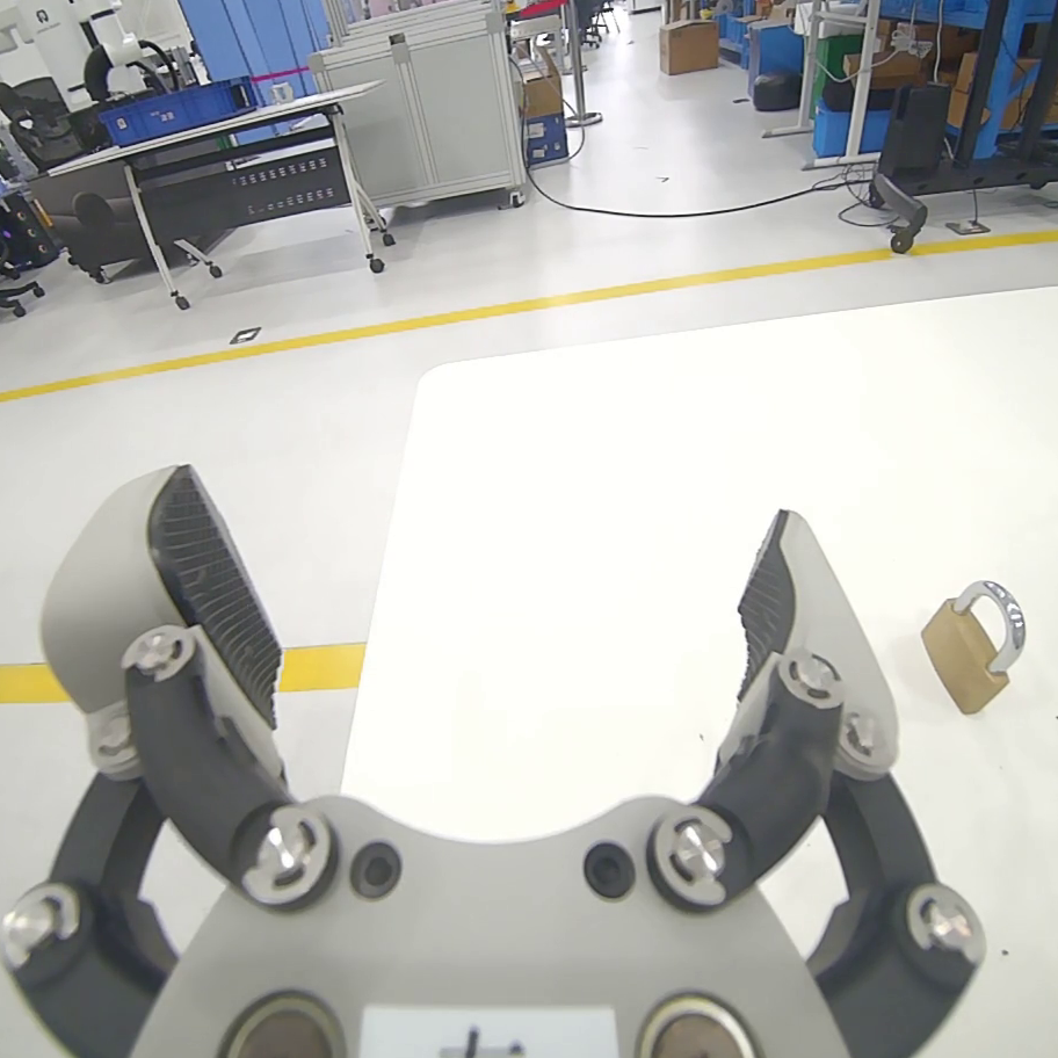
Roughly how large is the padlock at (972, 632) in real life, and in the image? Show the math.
Real size ≈ 4.2 cm
Endpoints: (952, 599), (1006, 685)
Size in pixels = √((1006 - 952)² + (685 - 599)²) = 102 px
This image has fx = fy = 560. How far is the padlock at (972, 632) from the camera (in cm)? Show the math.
Distance = focal length · real size / size in pixels = 560 · 4.2 / 102 = 23.1 cm
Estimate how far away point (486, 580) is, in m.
0.35
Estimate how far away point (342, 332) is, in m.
2.25
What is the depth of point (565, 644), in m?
0.32
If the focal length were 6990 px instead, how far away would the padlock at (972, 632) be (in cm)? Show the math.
Distance = focal length · real size / size in pixels = 6990 · 4.2 / 102 = 287.8 cm
